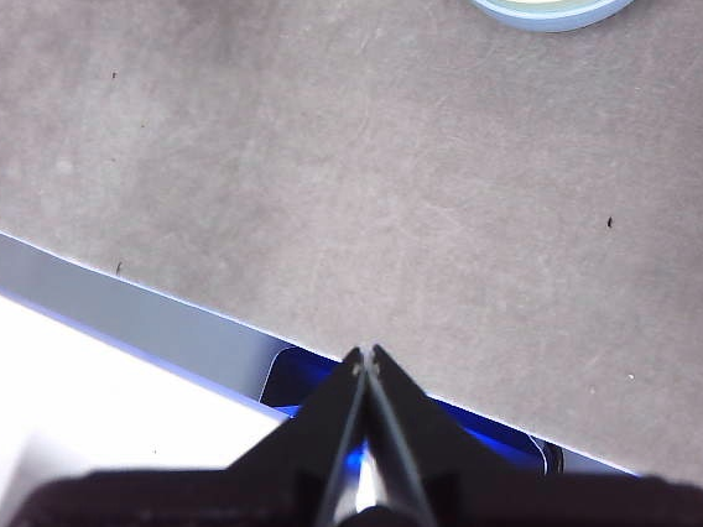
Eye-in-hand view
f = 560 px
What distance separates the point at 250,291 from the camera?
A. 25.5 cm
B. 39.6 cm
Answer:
B. 39.6 cm
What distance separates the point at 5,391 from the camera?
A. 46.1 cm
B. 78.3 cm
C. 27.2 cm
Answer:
A. 46.1 cm
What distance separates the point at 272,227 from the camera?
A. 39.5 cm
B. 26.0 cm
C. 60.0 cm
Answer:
A. 39.5 cm
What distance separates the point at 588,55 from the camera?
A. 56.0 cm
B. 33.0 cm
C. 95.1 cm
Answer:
B. 33.0 cm
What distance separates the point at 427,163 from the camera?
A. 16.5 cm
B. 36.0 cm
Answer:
B. 36.0 cm
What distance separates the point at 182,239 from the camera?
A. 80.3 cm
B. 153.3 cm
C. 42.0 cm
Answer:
C. 42.0 cm
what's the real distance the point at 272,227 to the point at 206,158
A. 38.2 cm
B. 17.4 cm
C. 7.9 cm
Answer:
C. 7.9 cm
